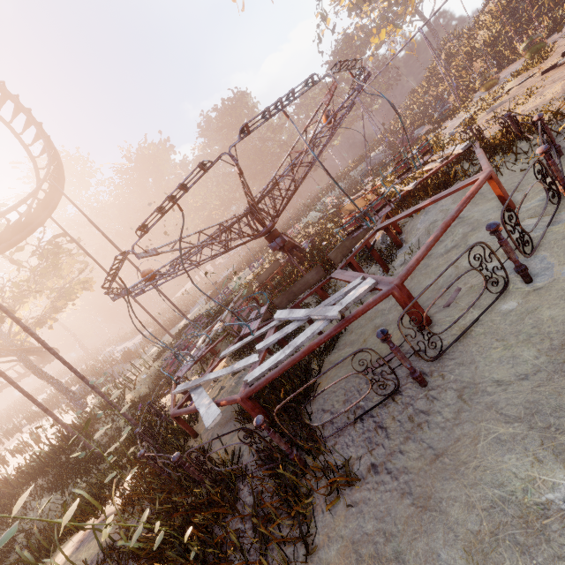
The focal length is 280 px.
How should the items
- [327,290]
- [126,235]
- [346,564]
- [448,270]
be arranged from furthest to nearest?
[126,235] > [327,290] > [448,270] > [346,564]

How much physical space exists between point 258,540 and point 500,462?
2.95 meters

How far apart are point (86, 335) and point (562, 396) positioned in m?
90.8

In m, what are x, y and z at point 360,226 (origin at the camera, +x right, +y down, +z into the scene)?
(1.50, -1.08, 5.42)

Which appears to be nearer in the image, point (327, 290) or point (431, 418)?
point (431, 418)

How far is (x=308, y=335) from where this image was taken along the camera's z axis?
4.79 meters

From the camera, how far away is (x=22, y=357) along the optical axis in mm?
21344

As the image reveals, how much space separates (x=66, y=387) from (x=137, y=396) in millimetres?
11540

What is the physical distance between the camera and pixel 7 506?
10258 mm

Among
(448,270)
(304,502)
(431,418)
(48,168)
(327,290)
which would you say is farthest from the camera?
(48,168)

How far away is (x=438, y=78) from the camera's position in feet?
103

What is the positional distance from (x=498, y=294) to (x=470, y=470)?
2.47m

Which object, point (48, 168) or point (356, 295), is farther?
point (48, 168)

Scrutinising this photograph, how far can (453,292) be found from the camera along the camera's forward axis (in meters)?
4.76

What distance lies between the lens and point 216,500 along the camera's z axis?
4.20 metres

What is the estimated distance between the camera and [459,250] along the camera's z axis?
18.2 feet

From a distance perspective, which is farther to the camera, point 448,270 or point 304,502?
point 448,270

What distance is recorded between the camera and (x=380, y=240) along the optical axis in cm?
936

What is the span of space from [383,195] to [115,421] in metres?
14.8

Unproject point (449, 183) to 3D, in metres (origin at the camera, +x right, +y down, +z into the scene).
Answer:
(4.70, -2.79, 7.94)

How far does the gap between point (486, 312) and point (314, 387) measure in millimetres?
3146

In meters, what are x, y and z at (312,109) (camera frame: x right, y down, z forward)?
(6.99, -39.63, 64.88)

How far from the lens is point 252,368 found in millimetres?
5547
